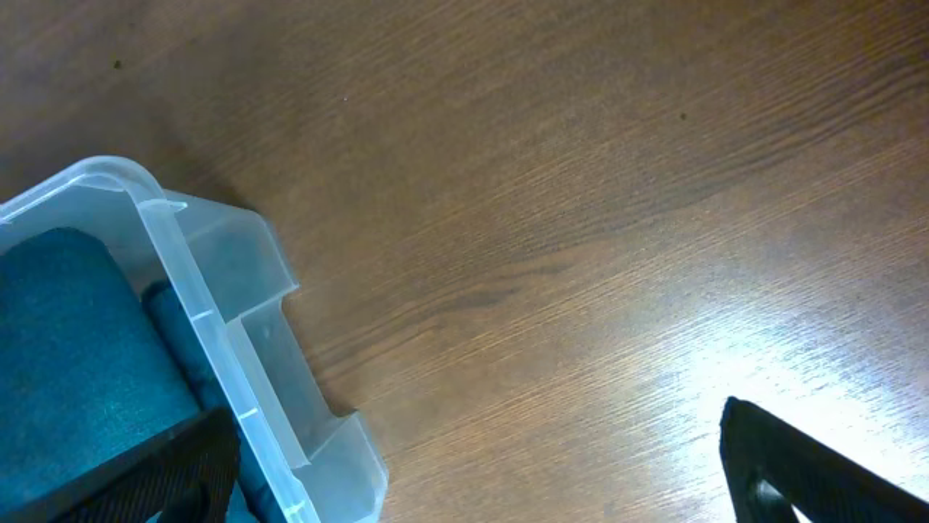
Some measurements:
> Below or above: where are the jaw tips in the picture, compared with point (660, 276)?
below
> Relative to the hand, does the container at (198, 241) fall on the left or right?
left
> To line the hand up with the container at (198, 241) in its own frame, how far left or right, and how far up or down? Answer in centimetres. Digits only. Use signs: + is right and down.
[-14.2, 2.4]
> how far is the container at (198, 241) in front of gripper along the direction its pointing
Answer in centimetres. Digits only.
16.0
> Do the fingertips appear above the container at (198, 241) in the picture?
no
